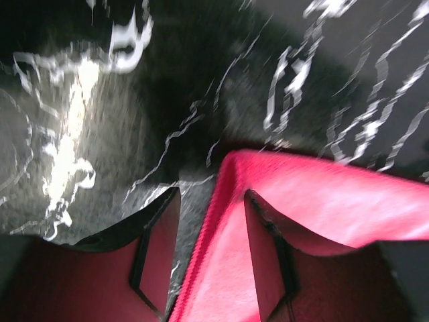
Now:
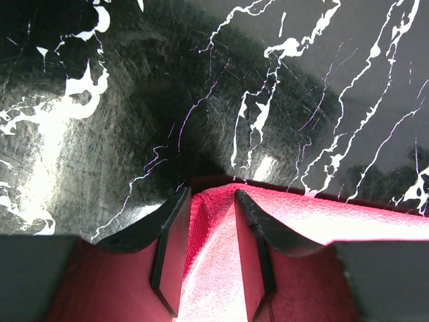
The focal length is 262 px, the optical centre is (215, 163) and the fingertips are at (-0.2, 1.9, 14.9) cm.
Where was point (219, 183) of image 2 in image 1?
[252, 146]
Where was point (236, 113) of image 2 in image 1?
[272, 75]
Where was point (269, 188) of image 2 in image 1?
[302, 153]
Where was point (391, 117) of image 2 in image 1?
out of view
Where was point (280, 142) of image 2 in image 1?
[316, 105]
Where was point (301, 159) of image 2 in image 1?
[339, 123]
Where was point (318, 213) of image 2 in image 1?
[350, 181]
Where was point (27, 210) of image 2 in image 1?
[72, 160]
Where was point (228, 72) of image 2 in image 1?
[266, 30]
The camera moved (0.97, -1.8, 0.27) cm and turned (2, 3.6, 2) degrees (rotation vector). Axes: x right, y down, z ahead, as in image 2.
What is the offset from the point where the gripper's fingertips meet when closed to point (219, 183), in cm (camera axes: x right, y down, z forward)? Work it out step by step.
In image 1: (252, 146)
Lens distortion: small
Corrected for the turn = (252, 146) rotated by (-2, -3.6, -2) degrees = (235, 154)
Shift in y = 154 - 183 = -29 px
Pixels from centre = 154 - 163 = -9 px
Depth = (focal length · move down - pixels from centre · move ahead) / shift = (262 · (-1.8) - (-9) · 0.27) / (-29) = (-471.6 - (-2.43)) / (-29) = -469.17 / (-29) = 16.2 cm
Right of the camera = (x - centre x) · depth / focal length = (219 - 215) · 16.2 / 262 = 0.2 cm
Down from the camera = (y - centre y) · depth / focal length = (183 - 163) · 16.2 / 262 = 1.2 cm
From the fingertips = (right, down, depth) - fingertips = (0.2, 1.2, 16.2) - (-0.2, 1.9, 14.9) = (0.4, -0.7, 1.3) cm
Between the fingers? maybe
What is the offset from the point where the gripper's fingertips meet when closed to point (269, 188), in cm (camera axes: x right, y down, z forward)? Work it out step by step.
In image 1: (302, 153)
Lens distortion: small
Corrected for the turn = (302, 153) rotated by (-2, -3.6, -2) degrees = (284, 160)
Shift in y = 160 - 188 = -28 px
Pixels from centre = 160 - 163 = -3 px
Depth = (focal length · move down - pixels from centre · move ahead) / shift = (262 · (-1.8) - (-3) · 0.27) / (-28) = (-471.6 - (-0.81)) / (-28) = -470.79 / (-28) = 16.8 cm
Right of the camera = (x - centre x) · depth / focal length = (269 - 215) · 16.8 / 262 = 3.5 cm
Down from the camera = (y - centre y) · depth / focal length = (188 - 163) · 16.8 / 262 = 1.6 cm
From the fingertips = (right, down, depth) - fingertips = (3.5, 1.6, 16.8) - (-0.2, 1.9, 14.9) = (3.7, -0.3, 1.9) cm
Between the fingers? maybe
